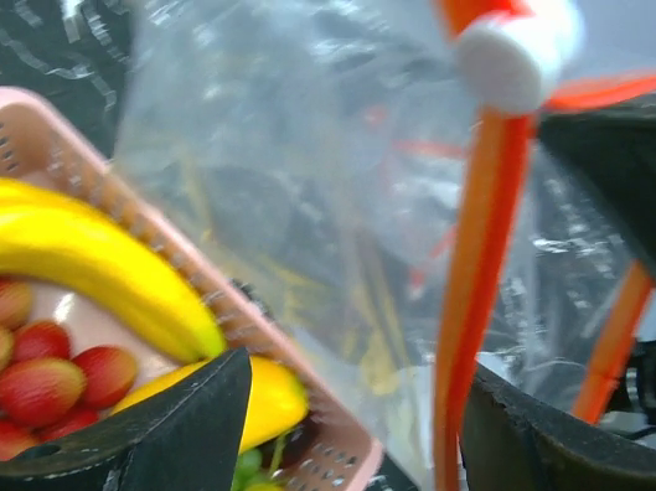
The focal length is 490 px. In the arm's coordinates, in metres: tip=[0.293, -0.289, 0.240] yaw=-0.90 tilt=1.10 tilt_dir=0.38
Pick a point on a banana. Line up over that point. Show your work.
Banana: at (71, 248)
Spot straight below the gripper: (193, 368)
Offset right in the picture ≈ -0.080 m
Offset up in the picture ≈ 0.060 m
Picture right, in the arm's axes = (cos(yaw), sin(yaw)) = (cos(-0.90), sin(-0.90)) = (0.622, -0.783)
Picture up, in the arm's axes = (-sin(yaw), cos(yaw)) = (0.783, 0.622)
Move = offset right × picture right + offset up × picture up = -0.080 × (0.622, -0.783) + 0.060 × (0.783, 0.622) = (-0.003, 0.100) m
New position = tip + move = (0.293, -0.289) + (-0.003, 0.100) = (0.290, -0.189) m
Distance to move = √((-0.003)² + 0.100²) = 0.100 m
Already lined up (within 0.02 m)? 0.100 ≥ 0.02, so no
